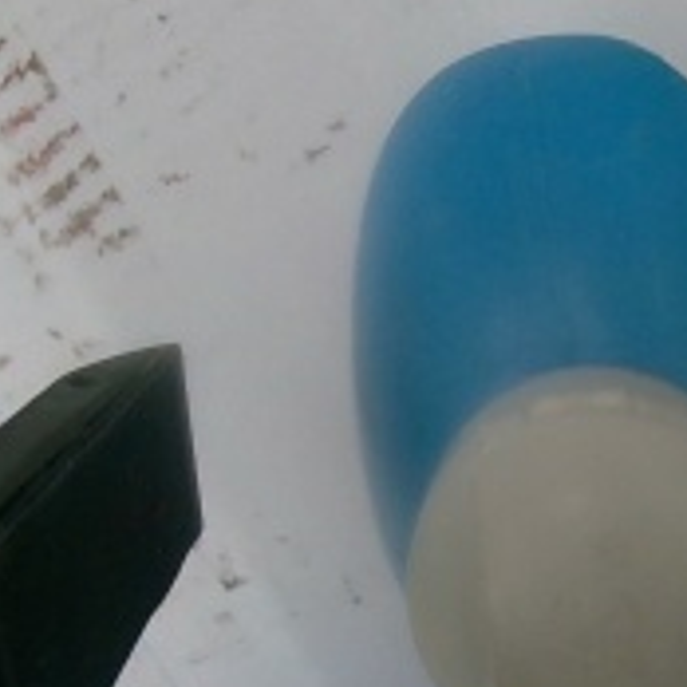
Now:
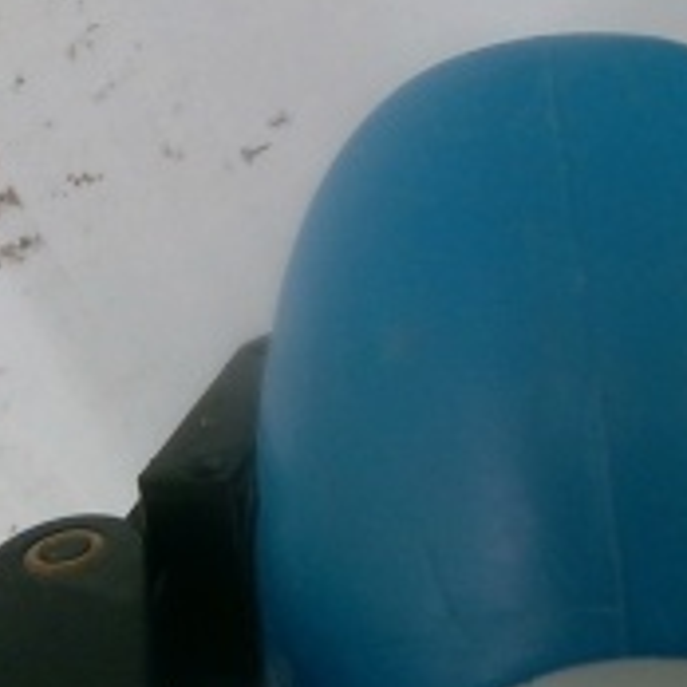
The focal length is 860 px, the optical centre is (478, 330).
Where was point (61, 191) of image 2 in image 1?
[154, 189]
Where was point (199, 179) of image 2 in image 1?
[269, 177]
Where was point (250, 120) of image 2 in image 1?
[312, 126]
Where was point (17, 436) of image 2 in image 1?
hidden
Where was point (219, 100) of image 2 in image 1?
[286, 110]
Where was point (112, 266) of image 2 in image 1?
[196, 252]
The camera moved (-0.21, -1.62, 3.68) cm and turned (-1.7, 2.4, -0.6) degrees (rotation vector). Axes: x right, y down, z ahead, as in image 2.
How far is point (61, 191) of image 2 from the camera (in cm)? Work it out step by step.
In image 1: (154, 189)
Lens distortion: small
Without the rotation = (154, 189) rotated by (1.7, -2.4, 0.6) degrees = (112, 156)
Parallax in x = 112 - 61 = 51 px
Pixels from centre = 112 - 478 = -366 px
Depth = (focal length * move right - pixels from centre * move ahead) / parallax = (860 * (-0.21) - (-366) * 3.68) / 51 = (-180.6 - (-1346.88)) / 51 = 1166.28 / 51 = 22.9 cm
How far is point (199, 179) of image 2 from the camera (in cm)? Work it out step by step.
In image 1: (269, 177)
Lens distortion: small
Without the rotation = (269, 177) rotated by (1.7, -2.4, 0.6) degrees = (231, 146)
Parallax in y = 146 - 179 = -33 px
Pixels from centre = 146 - 330 = -184 px
Depth = (focal length * move down - pixels from centre * move ahead) / parallax = (860 * (-1.62) - (-184) * 3.68) / (-33) = (-1393.2 - (-677.12)) / (-33) = -716.08 / (-33) = 21.7 cm
